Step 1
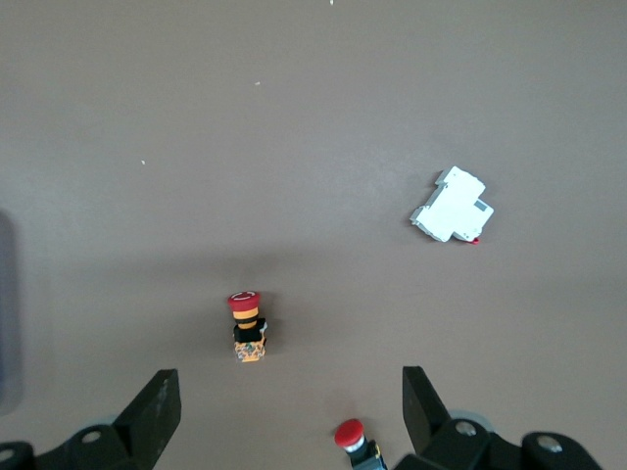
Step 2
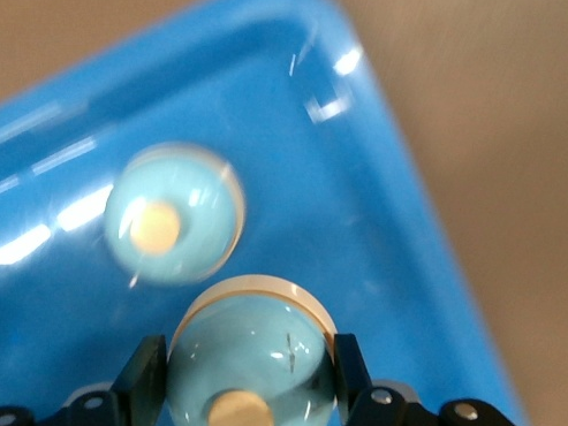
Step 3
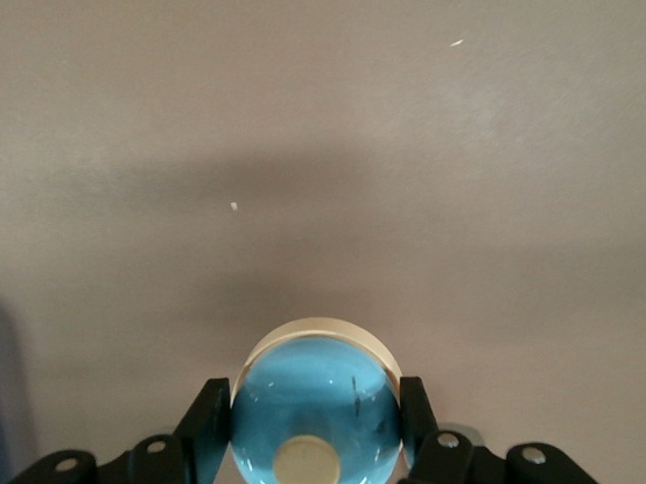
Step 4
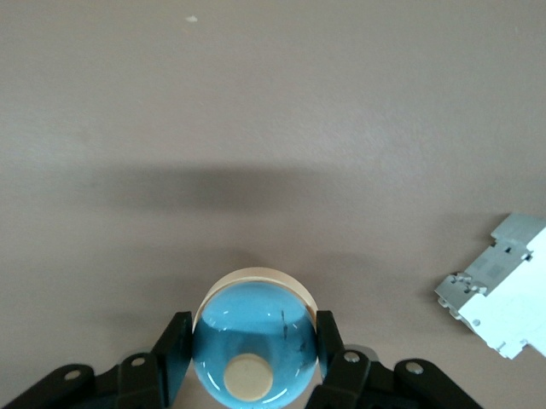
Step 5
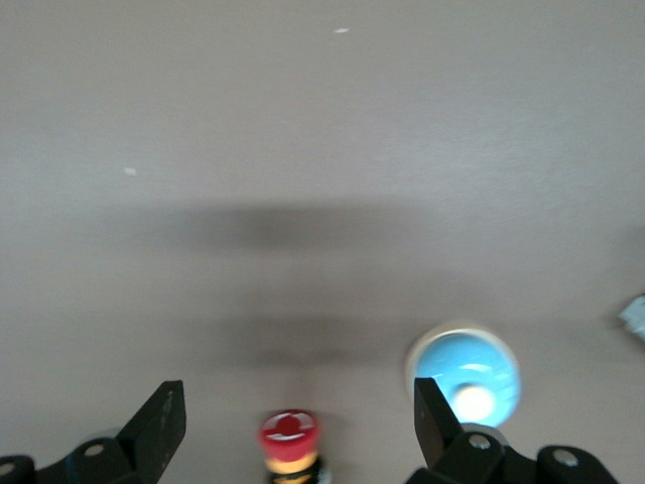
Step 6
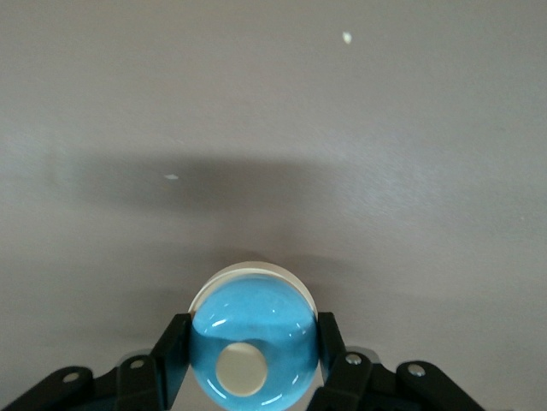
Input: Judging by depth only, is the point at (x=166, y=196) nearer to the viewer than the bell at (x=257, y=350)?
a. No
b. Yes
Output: a.
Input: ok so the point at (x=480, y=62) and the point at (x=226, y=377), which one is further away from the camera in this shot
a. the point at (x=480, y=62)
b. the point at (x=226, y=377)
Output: a.
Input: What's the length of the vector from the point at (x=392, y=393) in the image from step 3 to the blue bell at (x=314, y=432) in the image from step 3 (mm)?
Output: 29 millimeters
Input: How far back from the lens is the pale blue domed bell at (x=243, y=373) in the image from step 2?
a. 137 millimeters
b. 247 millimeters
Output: a.
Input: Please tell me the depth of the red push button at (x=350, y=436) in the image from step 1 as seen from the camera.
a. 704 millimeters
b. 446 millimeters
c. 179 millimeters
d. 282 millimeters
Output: b.
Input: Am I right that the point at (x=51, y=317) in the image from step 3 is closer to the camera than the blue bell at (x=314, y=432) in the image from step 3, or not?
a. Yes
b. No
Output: b.
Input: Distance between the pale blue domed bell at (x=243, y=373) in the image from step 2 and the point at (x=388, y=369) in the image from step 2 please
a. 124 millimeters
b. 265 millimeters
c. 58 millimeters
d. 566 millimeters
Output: a.
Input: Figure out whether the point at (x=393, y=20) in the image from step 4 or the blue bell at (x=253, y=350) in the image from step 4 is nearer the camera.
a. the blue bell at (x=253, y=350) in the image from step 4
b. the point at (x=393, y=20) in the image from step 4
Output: a.
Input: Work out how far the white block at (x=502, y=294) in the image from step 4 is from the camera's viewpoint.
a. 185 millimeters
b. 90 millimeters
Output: a.
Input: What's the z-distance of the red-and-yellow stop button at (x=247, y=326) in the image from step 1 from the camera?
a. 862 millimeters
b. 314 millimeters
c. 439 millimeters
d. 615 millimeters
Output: c.
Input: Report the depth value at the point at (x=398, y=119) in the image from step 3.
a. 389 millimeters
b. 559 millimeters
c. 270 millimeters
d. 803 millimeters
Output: c.
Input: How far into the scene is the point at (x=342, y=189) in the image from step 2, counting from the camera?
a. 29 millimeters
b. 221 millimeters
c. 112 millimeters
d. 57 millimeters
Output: b.
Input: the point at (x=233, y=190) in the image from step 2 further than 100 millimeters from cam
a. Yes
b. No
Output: a.
